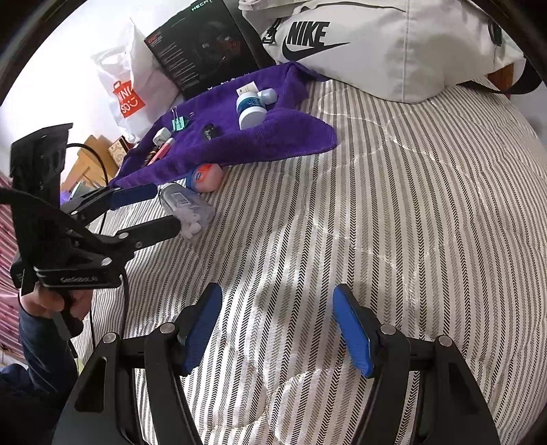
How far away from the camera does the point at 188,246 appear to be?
0.19 meters

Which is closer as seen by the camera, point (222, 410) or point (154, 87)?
point (222, 410)

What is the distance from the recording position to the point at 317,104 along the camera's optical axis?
0.23m

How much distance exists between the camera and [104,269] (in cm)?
9.4

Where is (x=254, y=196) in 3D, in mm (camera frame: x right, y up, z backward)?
(-22, 33, -188)

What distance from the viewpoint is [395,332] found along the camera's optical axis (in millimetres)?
69

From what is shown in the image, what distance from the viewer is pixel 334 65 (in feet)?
0.65

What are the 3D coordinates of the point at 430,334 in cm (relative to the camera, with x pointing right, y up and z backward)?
(8.9, -5.9, -8.8)

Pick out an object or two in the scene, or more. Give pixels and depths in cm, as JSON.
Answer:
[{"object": "white Miniso shopping bag", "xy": [126, 89], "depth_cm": 30.1}]

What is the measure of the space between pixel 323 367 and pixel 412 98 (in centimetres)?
27.7

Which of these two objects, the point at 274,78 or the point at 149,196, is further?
the point at 274,78

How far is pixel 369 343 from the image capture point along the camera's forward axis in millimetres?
67

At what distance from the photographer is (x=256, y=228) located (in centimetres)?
16.9

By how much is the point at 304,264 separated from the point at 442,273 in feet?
0.31

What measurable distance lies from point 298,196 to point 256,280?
0.246ft

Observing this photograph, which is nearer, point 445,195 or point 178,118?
point 445,195

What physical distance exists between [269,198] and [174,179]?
158mm

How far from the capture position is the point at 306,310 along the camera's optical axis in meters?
0.12
